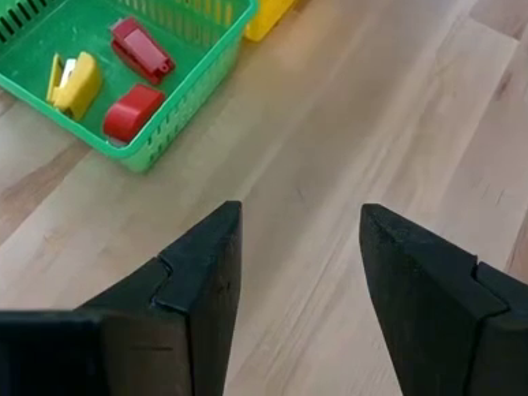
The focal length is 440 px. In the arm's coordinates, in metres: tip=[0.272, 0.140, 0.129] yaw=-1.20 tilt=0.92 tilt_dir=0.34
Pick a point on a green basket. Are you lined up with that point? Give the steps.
Green basket: at (25, 2)
Going straight down, the gripper lands at: (273, 330)
Gap right in the picture: about -0.155 m
Gap up in the picture: about 0.183 m
Picture right, in the arm's axes = (cos(yaw), sin(yaw)) = (cos(-1.20), sin(-1.20)) = (0.362, -0.932)
Picture up, in the arm's axes = (-sin(yaw), cos(yaw)) = (0.932, 0.362)
Move = gap right * picture right + gap up * picture up = -0.155 * (0.362, -0.932) + 0.183 * (0.932, 0.362) = (0.114, 0.211) m
Goal = tip + move = (0.272, 0.140) + (0.114, 0.211) = (0.386, 0.351) m
Length of the move = sqrt(0.114^2 + 0.211^2) = 0.240 m
Lined up (within 0.02 m)? 0.240 >= 0.02, so no
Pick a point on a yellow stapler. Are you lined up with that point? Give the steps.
Yellow stapler: at (77, 79)
Going straight down, the gripper lands at: (273, 330)
Gap right in the picture: about -0.112 m
Gap up in the picture: about 0.126 m
Picture right, in the arm's axes = (cos(yaw), sin(yaw)) = (cos(-1.20), sin(-1.20)) = (0.362, -0.932)
Picture up, in the arm's axes = (-sin(yaw), cos(yaw)) = (0.932, 0.362)
Move = gap right * picture right + gap up * picture up = -0.112 * (0.362, -0.932) + 0.126 * (0.932, 0.362) = (0.077, 0.150) m
Goal = tip + move = (0.272, 0.140) + (0.077, 0.150) = (0.349, 0.290) m
Length of the move = sqrt(0.077^2 + 0.150^2) = 0.169 m
Lined up (within 0.02 m)? 0.169 >= 0.02, so no
